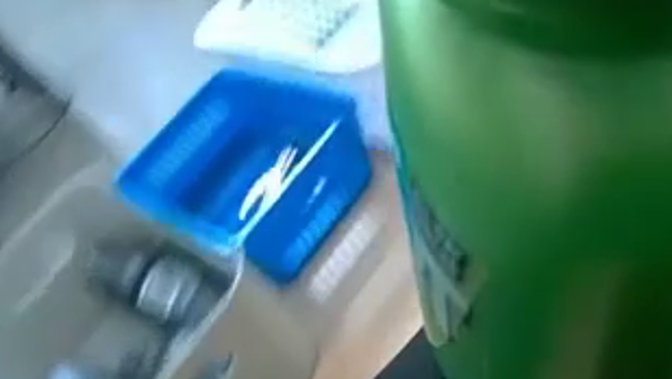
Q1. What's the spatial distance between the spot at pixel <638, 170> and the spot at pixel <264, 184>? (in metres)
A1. 0.464 metres

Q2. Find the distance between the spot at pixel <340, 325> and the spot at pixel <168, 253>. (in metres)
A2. 0.124 metres

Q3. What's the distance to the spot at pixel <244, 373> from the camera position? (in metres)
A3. 0.346 metres

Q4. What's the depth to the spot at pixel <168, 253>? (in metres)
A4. 0.447 metres

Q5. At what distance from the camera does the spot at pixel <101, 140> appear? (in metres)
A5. 2.721 metres

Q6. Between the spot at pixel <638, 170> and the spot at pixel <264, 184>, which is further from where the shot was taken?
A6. the spot at pixel <264, 184>

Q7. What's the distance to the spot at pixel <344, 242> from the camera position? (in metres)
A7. 0.426 metres

